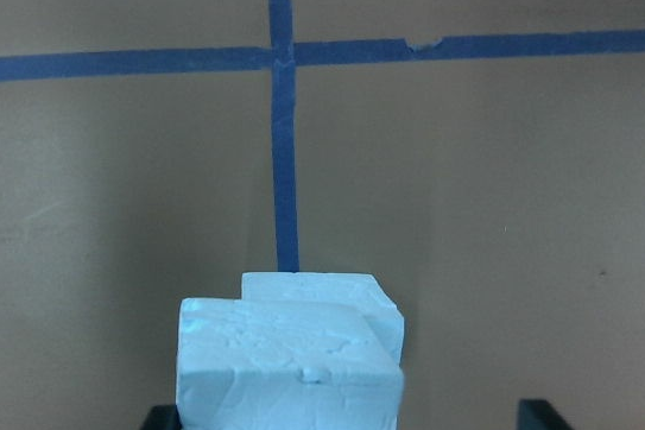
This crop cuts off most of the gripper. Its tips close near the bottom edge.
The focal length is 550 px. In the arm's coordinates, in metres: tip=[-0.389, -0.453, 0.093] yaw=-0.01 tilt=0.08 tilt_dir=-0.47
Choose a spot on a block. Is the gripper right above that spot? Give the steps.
Block: at (290, 386)
Where the gripper would land: (345, 414)
Error right in the image ≈ -0.016 m
Error up in the image ≈ 0.015 m
Image right, in the arm's axes = (cos(yaw), sin(yaw)) = (cos(-0.01), sin(-0.01)) = (1.000, -0.010)
Image up, in the arm's axes = (-sin(yaw), cos(yaw)) = (0.010, 1.000)
Move = error right × image right + error up × image up = -0.016 × (1.000, -0.010) + 0.015 × (0.010, 1.000) = (-0.016, 0.015) m
Target = tip + move = (-0.389, -0.453) + (-0.016, 0.015) = (-0.405, -0.438) m
Distance to move = √((-0.016)² + 0.015²) = 0.022 m
Lined up (within 0.02 m)? 0.022 ≥ 0.02, so no
